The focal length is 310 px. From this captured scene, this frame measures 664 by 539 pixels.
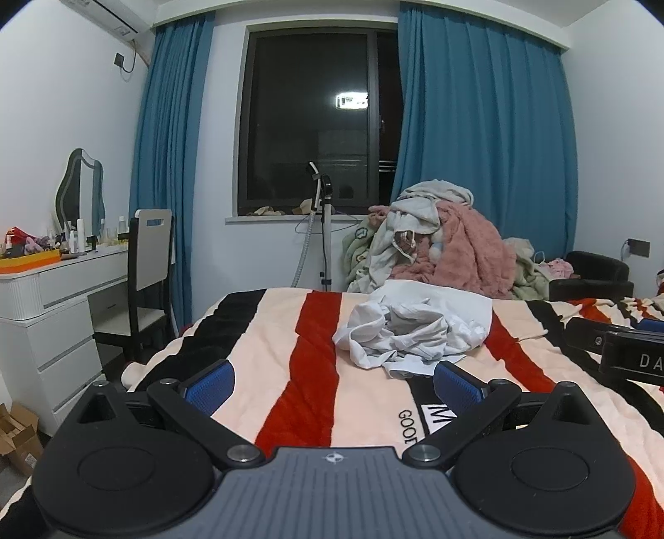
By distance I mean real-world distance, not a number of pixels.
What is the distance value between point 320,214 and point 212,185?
797 millimetres

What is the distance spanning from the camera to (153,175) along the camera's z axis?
1649 mm

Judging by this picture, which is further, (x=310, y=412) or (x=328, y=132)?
(x=328, y=132)

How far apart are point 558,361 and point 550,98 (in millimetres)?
2149

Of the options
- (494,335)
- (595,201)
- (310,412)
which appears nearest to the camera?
(310,412)

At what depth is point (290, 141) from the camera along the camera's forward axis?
1.827m

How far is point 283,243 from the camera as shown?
6.124 feet

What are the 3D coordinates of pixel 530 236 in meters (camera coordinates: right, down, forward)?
(1.318, -0.372, 1.785)

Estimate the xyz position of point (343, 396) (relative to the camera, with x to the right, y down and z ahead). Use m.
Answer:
(0.009, 0.147, 0.410)

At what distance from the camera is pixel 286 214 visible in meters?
1.876

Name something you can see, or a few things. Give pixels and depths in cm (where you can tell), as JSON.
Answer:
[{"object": "stand", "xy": [325, 232], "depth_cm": 152.4}, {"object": "striped bed cover", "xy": [265, 352], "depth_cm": 50.9}, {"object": "white dresser", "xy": [54, 298]}, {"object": "black armchair", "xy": [594, 273], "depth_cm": 142.4}, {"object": "crumpled white garment", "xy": [411, 328], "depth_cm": 54.7}, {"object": "chair", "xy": [145, 265], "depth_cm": 116.4}]

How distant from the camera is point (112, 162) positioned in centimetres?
141.6

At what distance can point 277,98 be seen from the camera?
5.719ft

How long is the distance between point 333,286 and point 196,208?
3.409ft

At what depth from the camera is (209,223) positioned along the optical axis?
1.855m

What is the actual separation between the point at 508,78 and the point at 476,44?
12.89 inches

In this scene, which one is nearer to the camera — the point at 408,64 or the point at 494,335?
the point at 494,335

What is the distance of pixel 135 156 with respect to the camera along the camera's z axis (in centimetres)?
160.4
